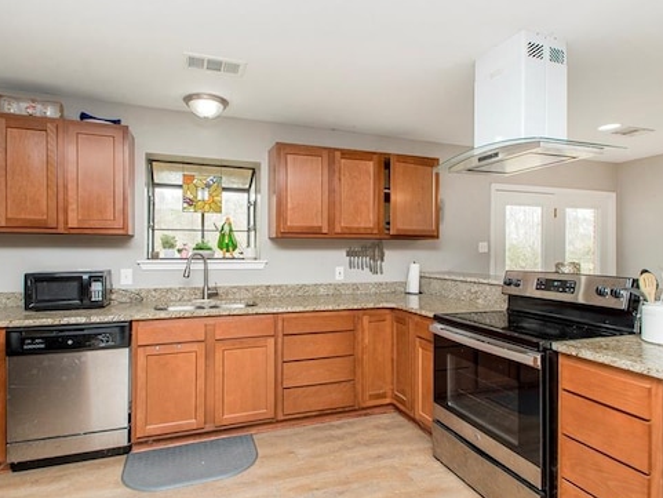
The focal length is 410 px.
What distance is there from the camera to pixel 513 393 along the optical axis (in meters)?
1.96

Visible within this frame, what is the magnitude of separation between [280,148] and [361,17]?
4.53ft

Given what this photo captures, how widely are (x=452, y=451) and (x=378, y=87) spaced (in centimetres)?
234

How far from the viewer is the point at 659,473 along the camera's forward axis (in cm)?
144

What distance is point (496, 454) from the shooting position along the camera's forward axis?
2007 mm

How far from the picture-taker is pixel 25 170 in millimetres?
2537

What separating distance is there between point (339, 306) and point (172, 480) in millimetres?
1495

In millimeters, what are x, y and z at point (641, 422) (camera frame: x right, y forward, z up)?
(1088, 1483, -612)

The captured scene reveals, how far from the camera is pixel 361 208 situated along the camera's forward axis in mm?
3453

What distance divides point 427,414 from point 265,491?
1164mm

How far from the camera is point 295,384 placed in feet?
9.48

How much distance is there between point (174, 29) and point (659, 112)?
373 cm

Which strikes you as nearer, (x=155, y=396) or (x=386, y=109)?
(x=155, y=396)

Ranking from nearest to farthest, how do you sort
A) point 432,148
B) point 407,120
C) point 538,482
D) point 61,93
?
point 538,482 → point 61,93 → point 407,120 → point 432,148

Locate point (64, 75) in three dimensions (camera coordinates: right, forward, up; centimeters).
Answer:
(-170, 254, 110)

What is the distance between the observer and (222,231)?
3.43 m

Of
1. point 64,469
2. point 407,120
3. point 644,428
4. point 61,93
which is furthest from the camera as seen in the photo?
point 407,120

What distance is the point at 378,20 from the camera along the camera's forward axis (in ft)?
6.62

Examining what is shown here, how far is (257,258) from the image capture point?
11.4 ft

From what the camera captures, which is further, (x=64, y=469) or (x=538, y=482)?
(x=64, y=469)

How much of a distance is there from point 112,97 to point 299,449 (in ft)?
9.09

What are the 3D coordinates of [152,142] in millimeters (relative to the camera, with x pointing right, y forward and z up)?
(-1402, 3144, 827)

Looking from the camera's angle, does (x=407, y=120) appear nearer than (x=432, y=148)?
Yes
